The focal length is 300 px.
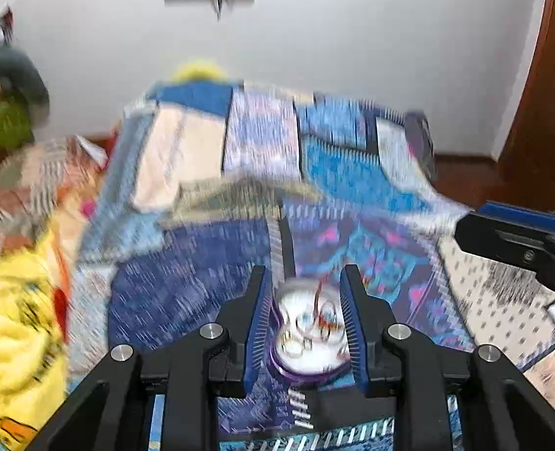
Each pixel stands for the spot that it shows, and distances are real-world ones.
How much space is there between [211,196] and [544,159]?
6.763 ft

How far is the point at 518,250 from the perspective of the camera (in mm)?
91

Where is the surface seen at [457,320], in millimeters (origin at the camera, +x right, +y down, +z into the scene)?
(213, 120, 304)

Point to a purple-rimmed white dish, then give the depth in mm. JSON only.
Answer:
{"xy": [300, 374], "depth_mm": 225}

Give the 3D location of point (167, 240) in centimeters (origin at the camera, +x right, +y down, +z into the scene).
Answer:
(-13.3, 1.9, 34.7)

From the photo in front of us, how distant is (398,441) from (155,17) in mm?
1527

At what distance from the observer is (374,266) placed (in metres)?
0.33

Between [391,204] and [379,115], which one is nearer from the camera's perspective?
[391,204]

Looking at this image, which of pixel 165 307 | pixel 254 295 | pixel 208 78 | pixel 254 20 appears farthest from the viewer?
pixel 208 78

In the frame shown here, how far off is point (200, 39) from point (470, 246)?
4.715ft

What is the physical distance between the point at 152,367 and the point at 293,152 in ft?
2.05

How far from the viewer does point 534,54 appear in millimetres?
1235

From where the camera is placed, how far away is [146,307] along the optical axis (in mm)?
281

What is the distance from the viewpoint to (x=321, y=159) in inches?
26.23

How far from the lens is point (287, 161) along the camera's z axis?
636 millimetres

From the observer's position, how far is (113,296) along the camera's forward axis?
0.30 m

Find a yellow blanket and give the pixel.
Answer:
(12, 324)

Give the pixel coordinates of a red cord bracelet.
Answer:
[317, 300]

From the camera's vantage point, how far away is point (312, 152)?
67.0cm

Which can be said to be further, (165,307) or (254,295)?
(165,307)
